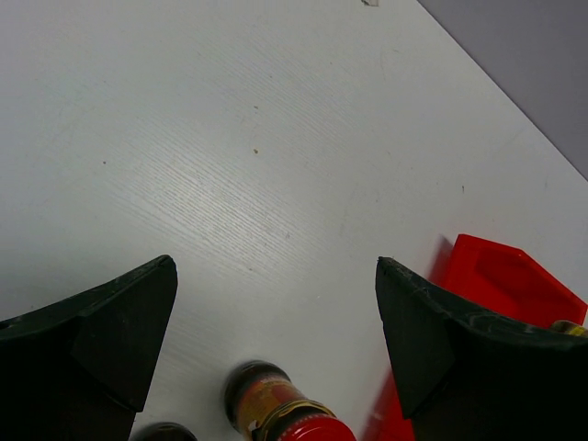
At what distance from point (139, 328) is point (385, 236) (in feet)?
1.142

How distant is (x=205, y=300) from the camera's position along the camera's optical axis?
1.108ft

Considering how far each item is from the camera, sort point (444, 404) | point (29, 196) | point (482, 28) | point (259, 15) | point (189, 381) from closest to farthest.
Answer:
point (444, 404)
point (29, 196)
point (189, 381)
point (259, 15)
point (482, 28)

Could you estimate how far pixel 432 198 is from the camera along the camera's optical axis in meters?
0.452

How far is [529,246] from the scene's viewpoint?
521 millimetres

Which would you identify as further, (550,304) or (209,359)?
(550,304)

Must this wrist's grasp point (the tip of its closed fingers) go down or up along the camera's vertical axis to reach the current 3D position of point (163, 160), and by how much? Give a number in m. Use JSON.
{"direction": "up", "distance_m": 0.075}

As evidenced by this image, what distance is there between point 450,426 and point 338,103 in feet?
1.218

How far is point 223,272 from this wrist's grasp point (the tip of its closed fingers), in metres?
0.206

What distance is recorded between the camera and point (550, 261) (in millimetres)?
539

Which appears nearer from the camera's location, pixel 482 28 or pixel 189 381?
pixel 189 381

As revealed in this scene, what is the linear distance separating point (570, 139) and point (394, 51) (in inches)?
12.57

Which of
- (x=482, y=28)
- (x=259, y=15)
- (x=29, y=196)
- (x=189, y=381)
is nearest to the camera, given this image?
(x=29, y=196)

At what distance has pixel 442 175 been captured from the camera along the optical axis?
46.0cm

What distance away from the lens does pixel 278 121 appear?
37.5cm

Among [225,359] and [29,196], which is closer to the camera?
[29,196]

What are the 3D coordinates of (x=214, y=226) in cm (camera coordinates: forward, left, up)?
(34.5, 6.9, -0.2)

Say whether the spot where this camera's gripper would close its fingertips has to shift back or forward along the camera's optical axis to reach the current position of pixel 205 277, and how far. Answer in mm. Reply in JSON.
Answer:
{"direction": "forward", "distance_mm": 189}

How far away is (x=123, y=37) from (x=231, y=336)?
11.50 inches

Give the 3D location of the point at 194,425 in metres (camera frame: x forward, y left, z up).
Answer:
(0.328, 0.085, -0.185)

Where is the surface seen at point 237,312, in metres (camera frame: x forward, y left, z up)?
(0.349, 0.048, -0.086)

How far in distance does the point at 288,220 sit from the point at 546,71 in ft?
1.301

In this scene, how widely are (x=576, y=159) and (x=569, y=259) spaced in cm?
15.7

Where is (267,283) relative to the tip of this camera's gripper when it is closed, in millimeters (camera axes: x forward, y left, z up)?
(213, 14, -43)

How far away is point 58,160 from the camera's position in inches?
11.68

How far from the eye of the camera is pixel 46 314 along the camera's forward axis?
8.5 cm

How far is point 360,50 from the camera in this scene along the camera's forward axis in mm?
420
